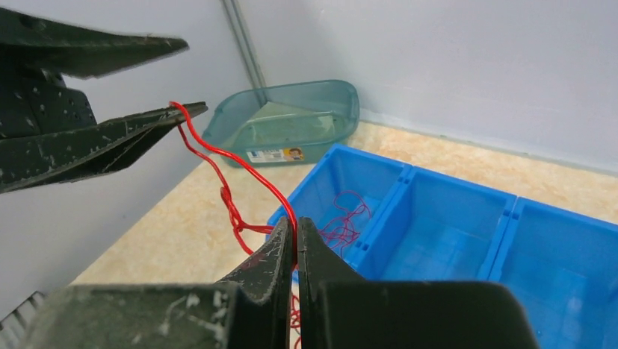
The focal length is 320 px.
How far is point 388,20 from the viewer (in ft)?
2.118

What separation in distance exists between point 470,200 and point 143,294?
0.529 metres

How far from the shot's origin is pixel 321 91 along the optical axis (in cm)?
84.8

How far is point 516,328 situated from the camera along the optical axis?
31 millimetres

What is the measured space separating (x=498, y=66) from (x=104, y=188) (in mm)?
830

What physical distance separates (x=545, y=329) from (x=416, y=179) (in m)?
0.262

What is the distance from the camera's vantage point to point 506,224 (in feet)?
1.387

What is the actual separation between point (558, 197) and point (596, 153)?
12.4 cm

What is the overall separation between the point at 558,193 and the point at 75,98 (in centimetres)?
69.7

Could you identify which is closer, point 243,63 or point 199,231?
point 199,231

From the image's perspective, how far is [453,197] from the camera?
0.506 meters

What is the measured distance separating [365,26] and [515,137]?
385 millimetres

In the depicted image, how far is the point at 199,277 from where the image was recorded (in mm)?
594

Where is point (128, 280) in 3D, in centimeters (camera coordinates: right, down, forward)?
(-35.3, 20.7, 62.2)

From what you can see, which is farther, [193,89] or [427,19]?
[193,89]

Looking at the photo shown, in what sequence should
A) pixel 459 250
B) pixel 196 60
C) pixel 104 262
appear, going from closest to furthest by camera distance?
pixel 459 250 < pixel 104 262 < pixel 196 60

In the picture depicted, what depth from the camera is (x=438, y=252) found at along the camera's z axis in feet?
1.744

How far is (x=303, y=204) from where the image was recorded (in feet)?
1.834

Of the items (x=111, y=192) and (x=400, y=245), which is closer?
(x=400, y=245)

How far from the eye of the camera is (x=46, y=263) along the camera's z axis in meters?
0.642

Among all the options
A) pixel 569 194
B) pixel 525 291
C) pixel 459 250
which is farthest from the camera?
pixel 569 194

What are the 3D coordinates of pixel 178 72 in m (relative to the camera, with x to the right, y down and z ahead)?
(-0.311, -0.244, 0.768)

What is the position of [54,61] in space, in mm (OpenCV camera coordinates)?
(-140, -62, 176)
